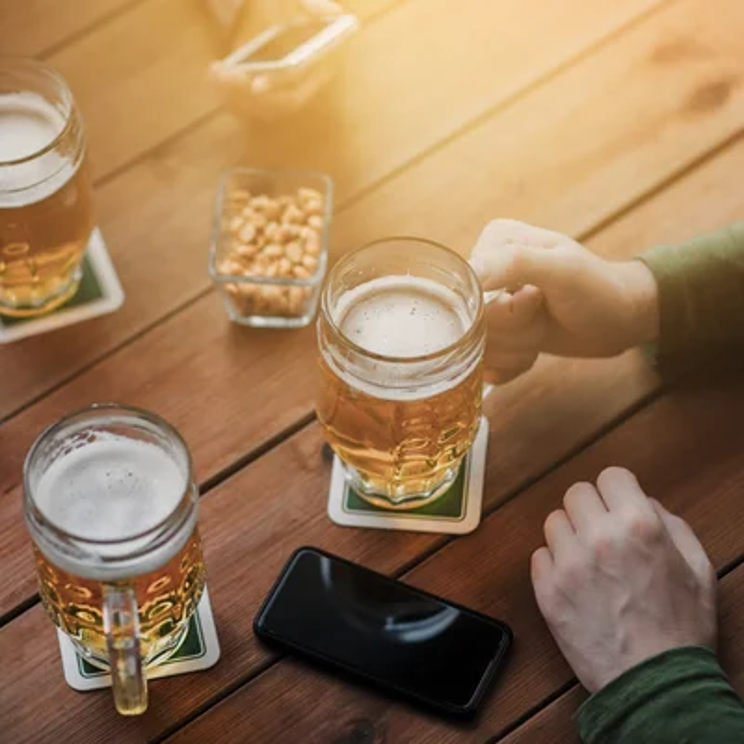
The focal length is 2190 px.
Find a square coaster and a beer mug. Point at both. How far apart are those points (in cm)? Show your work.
Square coaster: pixel (69, 313), depth ≈ 142.4 cm
Beer mug: pixel (114, 540), depth ≈ 113.9 cm
Difference in the image plane ≈ 13.1 cm
Depth difference = 142.4 - 113.9 = 28.5 cm
Total distance = √(difference in the image plane² + depth difference²) = √(13.1² + 28.5²) = 31.4 cm
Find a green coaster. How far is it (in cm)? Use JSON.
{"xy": [173, 664], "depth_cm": 128.5}
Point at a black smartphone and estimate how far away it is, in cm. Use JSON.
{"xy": [384, 631], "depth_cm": 128.1}
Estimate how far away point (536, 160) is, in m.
1.458
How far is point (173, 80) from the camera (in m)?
1.521
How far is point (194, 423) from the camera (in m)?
1.374
